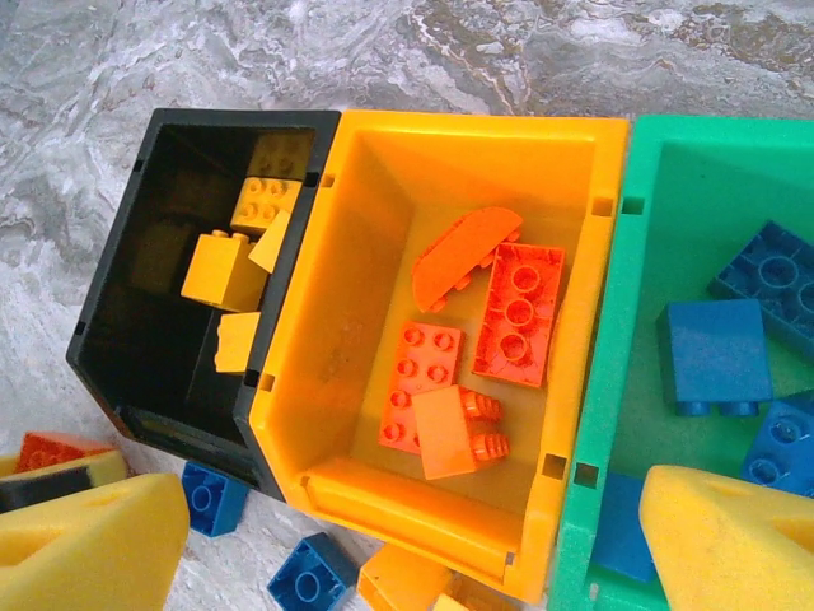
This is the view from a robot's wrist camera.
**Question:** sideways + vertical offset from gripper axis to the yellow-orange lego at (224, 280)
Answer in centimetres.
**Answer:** To center the yellow-orange lego at (224, 280) on the tool axis, the gripper moves 10.4 centimetres left and 3.4 centimetres down.

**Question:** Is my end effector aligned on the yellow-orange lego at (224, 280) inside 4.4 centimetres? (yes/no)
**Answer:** No.

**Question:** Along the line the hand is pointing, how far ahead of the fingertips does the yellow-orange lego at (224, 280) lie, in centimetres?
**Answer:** Measured along the approach axis, the fingertips are short of the yellow-orange lego at (224, 280) by 19.0 centimetres.

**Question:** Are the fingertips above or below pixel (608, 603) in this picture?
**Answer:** In the picture, the fingertips are above pixel (608, 603).

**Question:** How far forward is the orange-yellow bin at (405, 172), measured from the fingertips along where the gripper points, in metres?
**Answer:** The forward distance from the fingertips along the approach axis to the orange-yellow bin at (405, 172) is 0.174 metres.

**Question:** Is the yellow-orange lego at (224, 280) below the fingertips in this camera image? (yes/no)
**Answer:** No.

